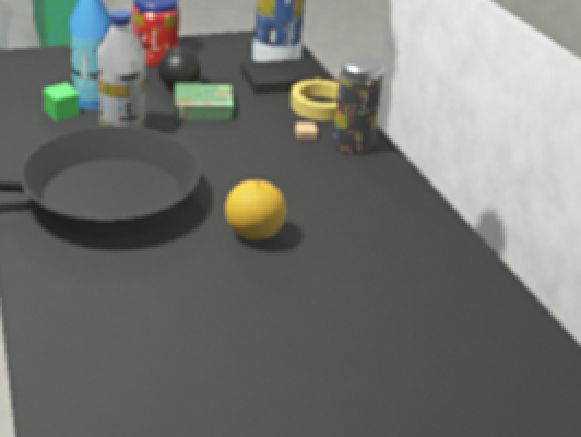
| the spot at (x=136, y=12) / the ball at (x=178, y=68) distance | 0.16 metres |
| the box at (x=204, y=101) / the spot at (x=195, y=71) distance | 0.08 metres |
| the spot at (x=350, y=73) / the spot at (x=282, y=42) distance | 0.32 metres |
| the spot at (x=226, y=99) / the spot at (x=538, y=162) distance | 0.51 metres |
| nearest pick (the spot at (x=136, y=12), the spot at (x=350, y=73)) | The spot at (x=350, y=73) |
